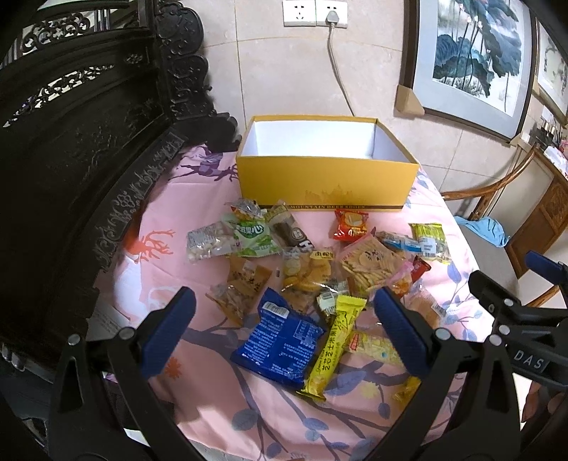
<question>distance the pink floral tablecloth at x=170, y=248 and the green-and-white pillow pack at x=250, y=236
In inches, please.</question>
<answer>The distance of the pink floral tablecloth at x=170, y=248 from the green-and-white pillow pack at x=250, y=236 is about 6.1 in.</answer>
<question>From the camera, how far is the crinkled dark-blue foil snack bag at x=279, y=346 in inches?</question>
<answer>In this image, the depth of the crinkled dark-blue foil snack bag at x=279, y=346 is roughly 8.5 in.</answer>
<question>Give the depth of the pink floral tablecloth at x=170, y=248 relative to the camera. In inches, please.</question>
<answer>The photo places the pink floral tablecloth at x=170, y=248 at a depth of 14.3 in.</answer>
<question>Which is farther out, the green-and-white pillow pack at x=250, y=236 or the long glossy yellow bar wrapper at x=334, y=349?</question>
<answer>Depth comparison of the green-and-white pillow pack at x=250, y=236 and the long glossy yellow bar wrapper at x=334, y=349: the farther is the green-and-white pillow pack.</answer>
<question>Estimate how far from the lens the rectangular yellow cardboard box at x=327, y=188 is. In inches, please.</question>
<answer>The rectangular yellow cardboard box at x=327, y=188 has a depth from the camera of 14.9 in.</answer>
<question>How far off is the long glossy yellow bar wrapper at x=334, y=349 from the crinkled dark-blue foil snack bag at x=279, y=346 in inches?</question>
<answer>The vector from the crinkled dark-blue foil snack bag at x=279, y=346 to the long glossy yellow bar wrapper at x=334, y=349 has a length of 2.5 in.</answer>
